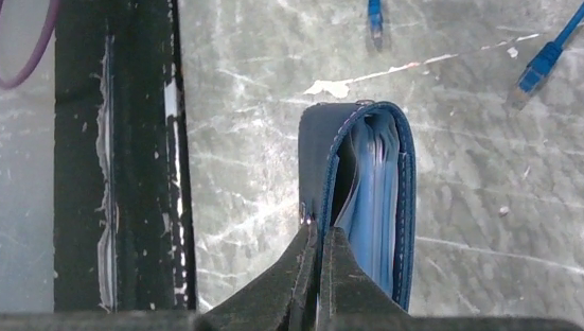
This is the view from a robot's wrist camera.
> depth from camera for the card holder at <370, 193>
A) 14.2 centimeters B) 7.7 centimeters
A) 14.2 centimeters
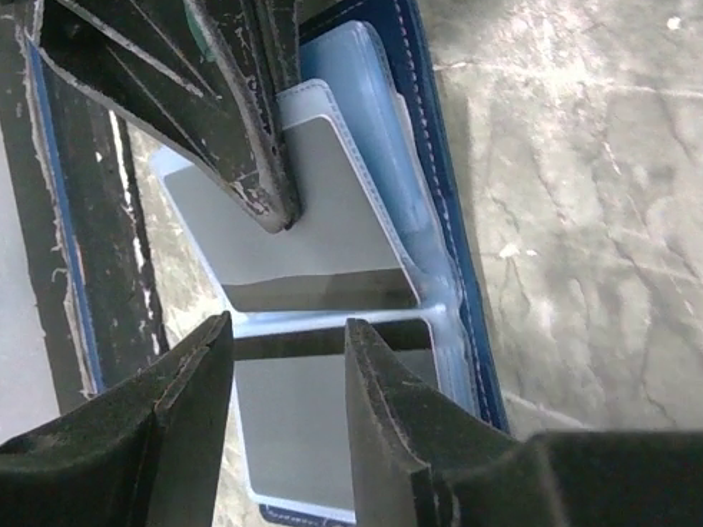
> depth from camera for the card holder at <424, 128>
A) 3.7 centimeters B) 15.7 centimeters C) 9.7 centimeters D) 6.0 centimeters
B) 15.7 centimeters
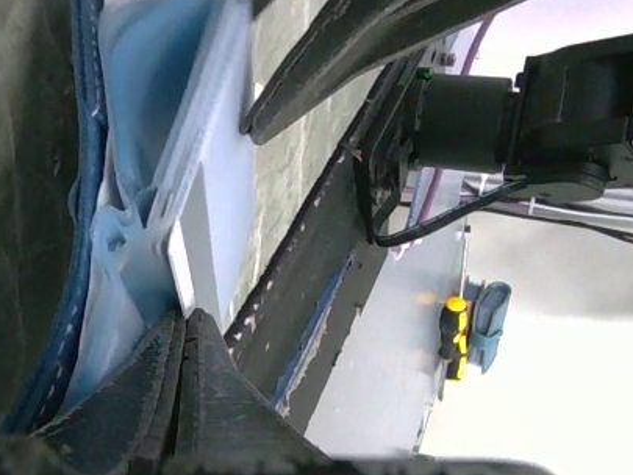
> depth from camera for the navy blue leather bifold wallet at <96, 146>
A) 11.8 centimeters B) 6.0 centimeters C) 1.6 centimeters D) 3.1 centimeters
A) 11.8 centimeters
